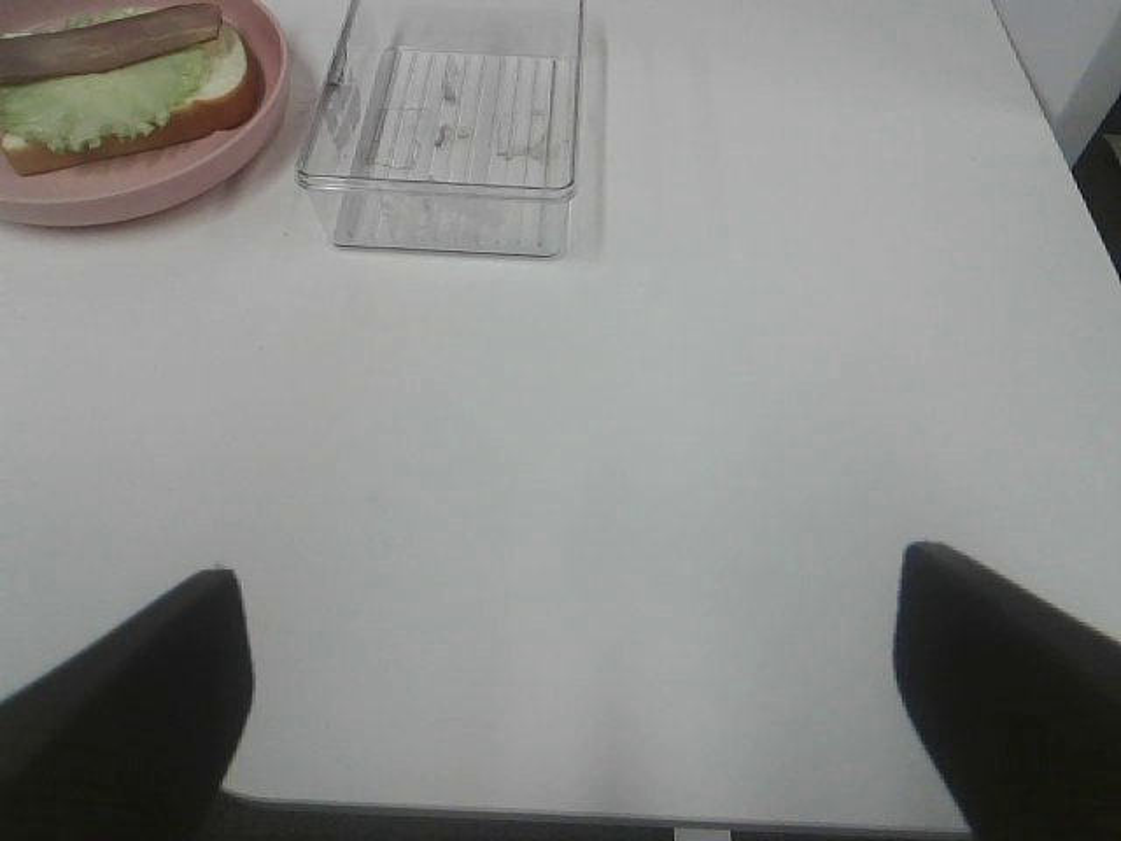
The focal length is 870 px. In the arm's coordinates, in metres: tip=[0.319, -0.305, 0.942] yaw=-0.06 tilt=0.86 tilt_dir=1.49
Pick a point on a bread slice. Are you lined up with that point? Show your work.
Bread slice: pixel (223, 104)
Spot straight below the gripper: (530, 771)
Error right in the picture ≈ -0.172 m
Error up in the picture ≈ 0.339 m
Picture right, in the arm's axes = (cos(yaw), sin(yaw)) = (cos(-0.06), sin(-0.06)) = (0.998, -0.060)
Picture up, in the arm's axes = (-sin(yaw), cos(yaw)) = (0.060, 0.998)
Move = error right * picture right + error up * picture up = -0.172 * (0.998, -0.060) + 0.339 * (0.060, 0.998) = (-0.151, 0.349) m
Goal = tip + move = (0.319, -0.305) + (-0.151, 0.349) = (0.168, 0.044) m
Length of the move = sqrt((-0.151)^2 + 0.349^2) = 0.380 m
Lined up (within 0.02 m)? 0.380 >= 0.02, so no
